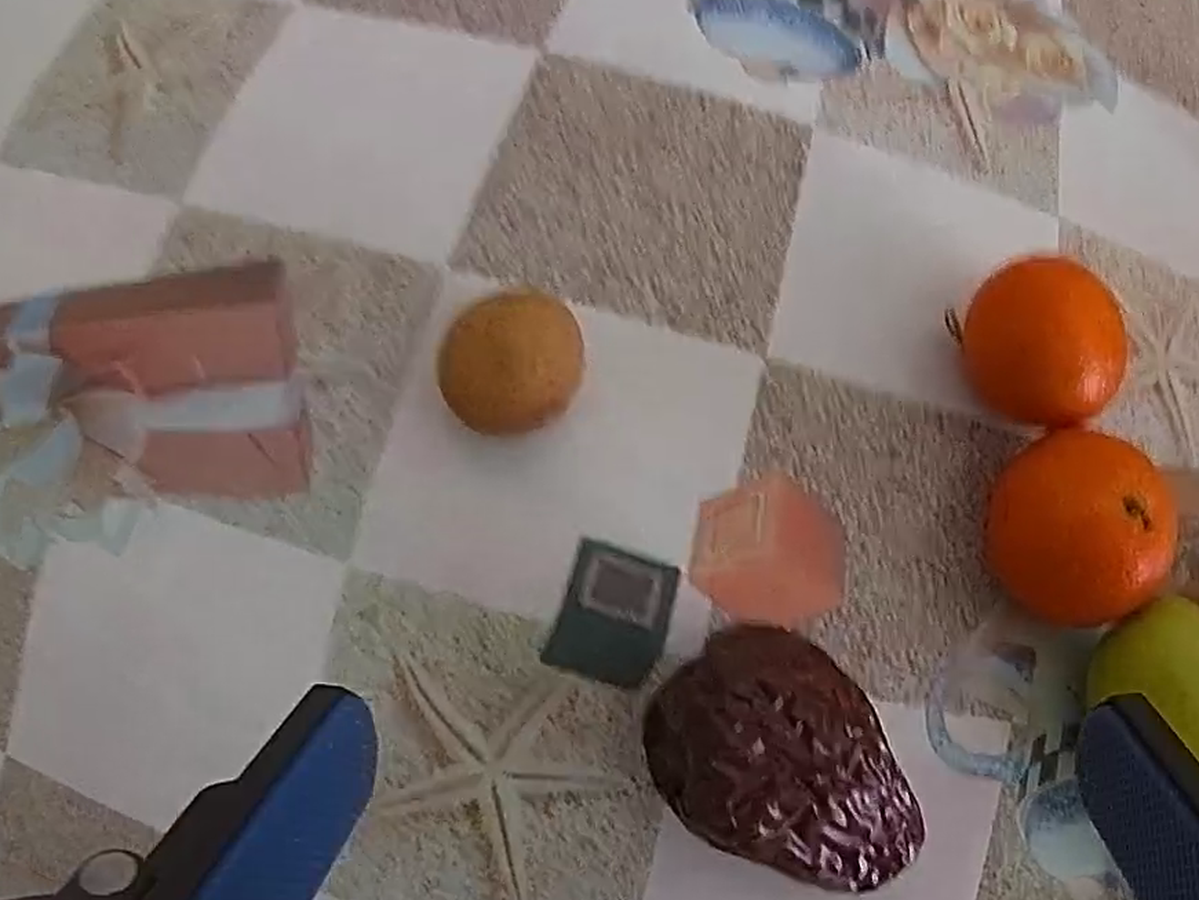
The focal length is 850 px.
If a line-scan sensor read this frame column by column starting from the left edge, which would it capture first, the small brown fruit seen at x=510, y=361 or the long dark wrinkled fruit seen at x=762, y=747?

the small brown fruit

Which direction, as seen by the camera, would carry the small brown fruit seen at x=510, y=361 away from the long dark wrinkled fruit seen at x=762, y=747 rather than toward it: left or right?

left

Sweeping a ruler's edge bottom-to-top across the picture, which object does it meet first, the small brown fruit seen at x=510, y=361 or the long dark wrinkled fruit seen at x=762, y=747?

the long dark wrinkled fruit

